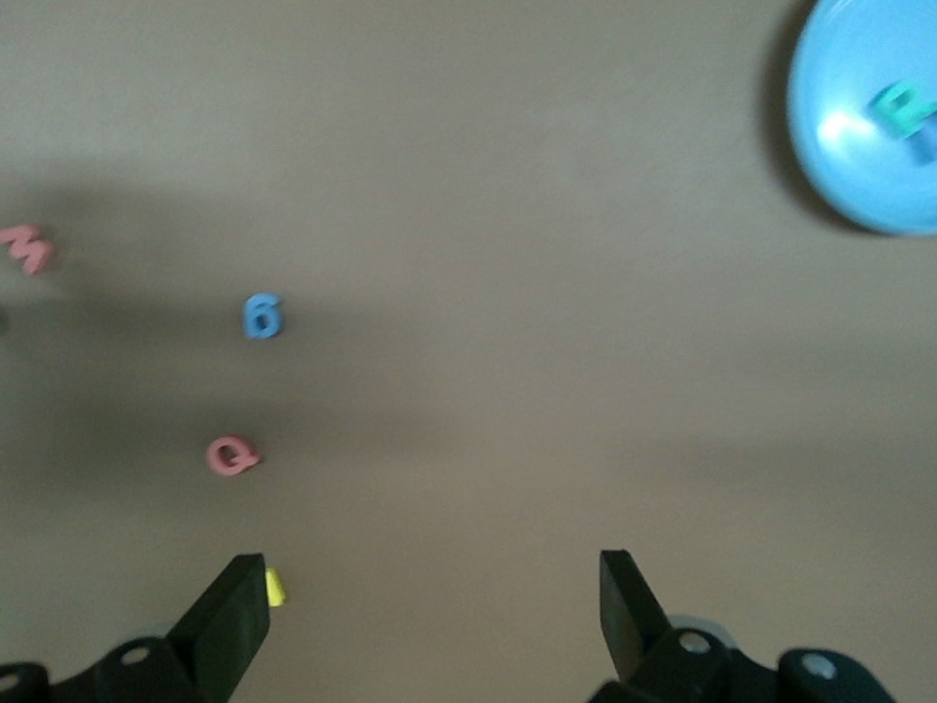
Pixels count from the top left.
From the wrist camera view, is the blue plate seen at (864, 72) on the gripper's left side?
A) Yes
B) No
B
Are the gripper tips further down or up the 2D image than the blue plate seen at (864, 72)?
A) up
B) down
B
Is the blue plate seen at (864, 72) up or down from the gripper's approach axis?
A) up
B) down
A
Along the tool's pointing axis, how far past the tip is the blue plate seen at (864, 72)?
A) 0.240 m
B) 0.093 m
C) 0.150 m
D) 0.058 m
A
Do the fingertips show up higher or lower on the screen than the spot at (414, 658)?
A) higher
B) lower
A
